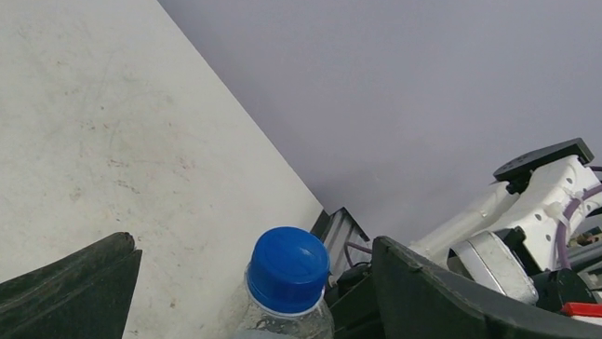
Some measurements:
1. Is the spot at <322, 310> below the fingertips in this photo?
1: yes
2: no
1
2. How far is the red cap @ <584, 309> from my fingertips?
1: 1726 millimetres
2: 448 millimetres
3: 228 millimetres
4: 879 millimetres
3
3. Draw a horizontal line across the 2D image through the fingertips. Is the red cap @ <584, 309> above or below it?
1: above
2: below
2
